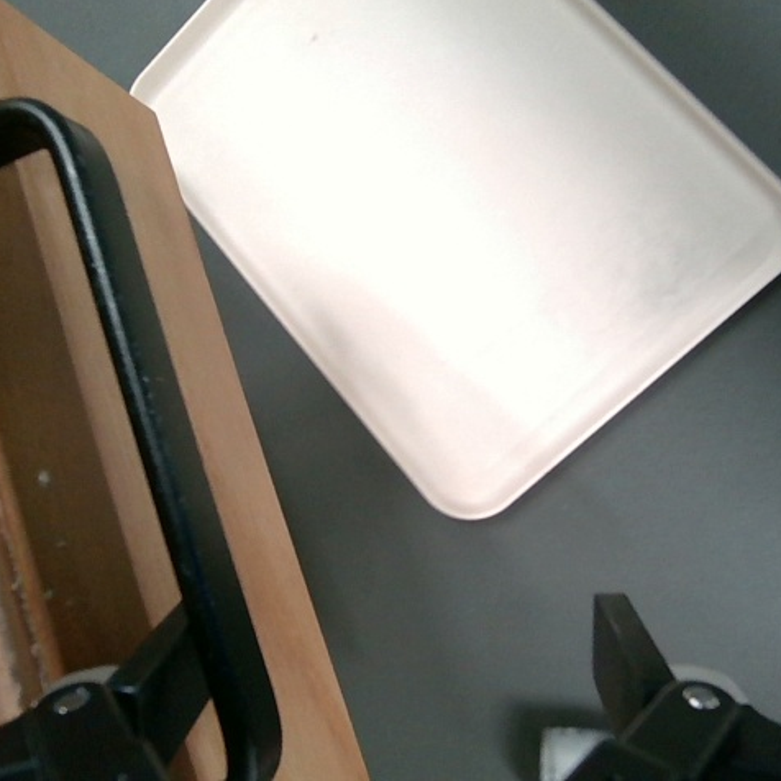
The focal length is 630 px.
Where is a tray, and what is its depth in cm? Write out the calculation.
Pixel: (493, 219)
Edge pixels: (279, 319), (619, 28)
Apparent span = √((619 - 279)² + (319 - 28)²) = 448 px
Actual span ≈ 27.5 cm
Depth = focal length × actual span / apparent span = 630 × 27.5 / 448 = 38.7 cm
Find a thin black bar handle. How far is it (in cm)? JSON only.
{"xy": [4, 132], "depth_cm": 14.5}
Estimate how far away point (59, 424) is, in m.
0.15
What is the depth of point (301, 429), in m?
0.41
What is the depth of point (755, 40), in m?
0.36
